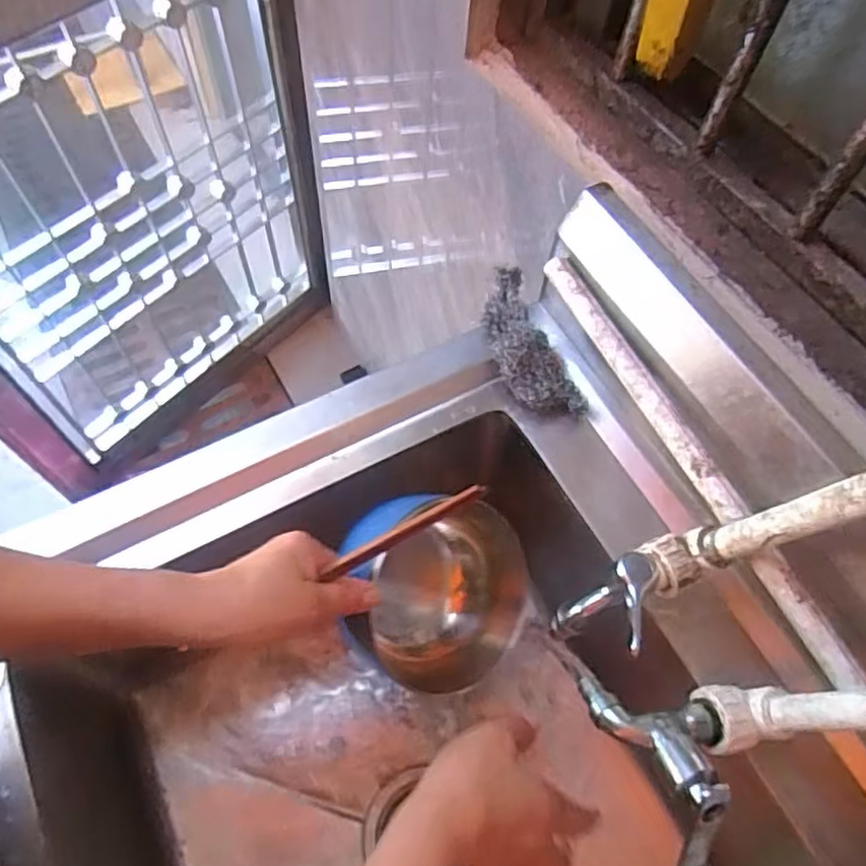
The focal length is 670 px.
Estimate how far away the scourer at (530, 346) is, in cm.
57.8
